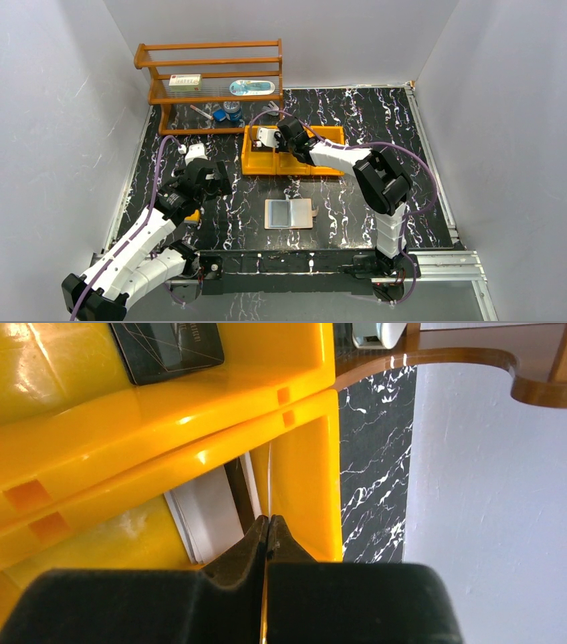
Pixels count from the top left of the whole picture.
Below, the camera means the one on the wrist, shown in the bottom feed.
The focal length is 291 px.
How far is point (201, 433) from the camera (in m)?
0.10
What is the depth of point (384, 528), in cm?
43.4
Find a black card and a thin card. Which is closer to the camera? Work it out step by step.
Black card: pixel (167, 347), depth ≈ 14.4 cm
Thin card: pixel (270, 477), depth ≈ 20.0 cm
Compare the depths: 14.4 < 20.0
Answer: black card
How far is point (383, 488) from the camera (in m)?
0.39
